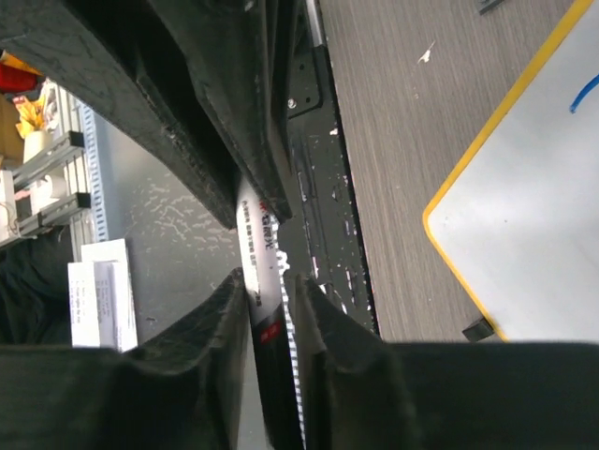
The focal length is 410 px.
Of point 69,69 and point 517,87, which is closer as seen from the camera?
point 69,69

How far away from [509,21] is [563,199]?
0.723 feet

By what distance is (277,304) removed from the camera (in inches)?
4.51

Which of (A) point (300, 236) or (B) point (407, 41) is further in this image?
(A) point (300, 236)

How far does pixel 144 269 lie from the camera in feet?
2.084

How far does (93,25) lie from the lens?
0.061 metres

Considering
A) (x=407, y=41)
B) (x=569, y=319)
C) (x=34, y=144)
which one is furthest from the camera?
(x=34, y=144)

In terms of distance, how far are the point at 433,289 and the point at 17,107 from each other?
281.8cm

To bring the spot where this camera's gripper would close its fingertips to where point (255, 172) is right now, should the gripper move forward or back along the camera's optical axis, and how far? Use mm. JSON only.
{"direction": "back", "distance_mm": 48}

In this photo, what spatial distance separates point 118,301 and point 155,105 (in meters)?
0.657

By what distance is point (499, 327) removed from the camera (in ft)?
1.142

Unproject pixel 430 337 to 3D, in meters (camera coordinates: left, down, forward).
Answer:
(-0.128, 0.111, 0.401)

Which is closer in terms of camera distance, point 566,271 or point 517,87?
point 517,87

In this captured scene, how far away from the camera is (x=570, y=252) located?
23.8 cm

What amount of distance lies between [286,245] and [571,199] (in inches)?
12.44

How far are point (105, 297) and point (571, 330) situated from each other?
629 mm

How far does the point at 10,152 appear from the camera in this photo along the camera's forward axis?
2302 mm

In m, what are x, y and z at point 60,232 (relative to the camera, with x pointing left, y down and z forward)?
(0.505, 0.017, 0.825)

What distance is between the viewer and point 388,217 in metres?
0.424

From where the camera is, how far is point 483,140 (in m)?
0.255

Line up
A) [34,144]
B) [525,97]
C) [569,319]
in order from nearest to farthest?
[525,97] < [569,319] < [34,144]

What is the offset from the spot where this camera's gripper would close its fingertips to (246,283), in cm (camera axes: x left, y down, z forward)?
(0.5, -0.3, -3.1)

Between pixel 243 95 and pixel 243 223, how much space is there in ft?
0.151

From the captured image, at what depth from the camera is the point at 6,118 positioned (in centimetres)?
231.8

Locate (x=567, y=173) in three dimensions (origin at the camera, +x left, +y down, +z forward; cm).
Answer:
(-13.7, -2.6, 21.3)

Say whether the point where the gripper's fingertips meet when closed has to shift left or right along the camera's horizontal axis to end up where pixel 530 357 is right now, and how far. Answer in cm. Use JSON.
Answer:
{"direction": "right", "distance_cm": 3.0}

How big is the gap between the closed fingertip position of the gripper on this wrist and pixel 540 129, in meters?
0.165
